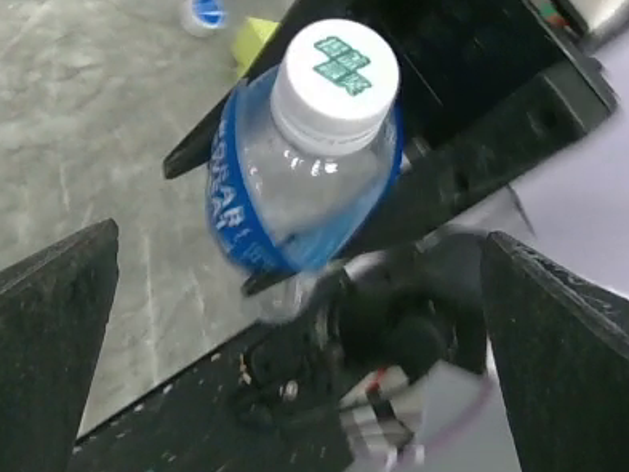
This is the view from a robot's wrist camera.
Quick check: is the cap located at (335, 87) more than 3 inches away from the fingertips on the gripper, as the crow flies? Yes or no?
no
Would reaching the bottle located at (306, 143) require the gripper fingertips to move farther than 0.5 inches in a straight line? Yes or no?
yes
